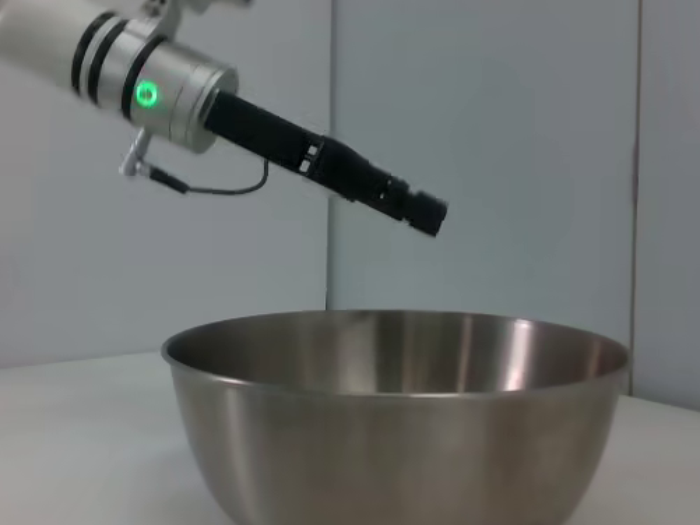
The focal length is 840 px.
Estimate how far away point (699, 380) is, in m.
0.670
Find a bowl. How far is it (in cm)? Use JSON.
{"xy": [375, 441], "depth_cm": 31.9}
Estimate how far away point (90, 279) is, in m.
0.874
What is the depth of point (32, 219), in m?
0.838
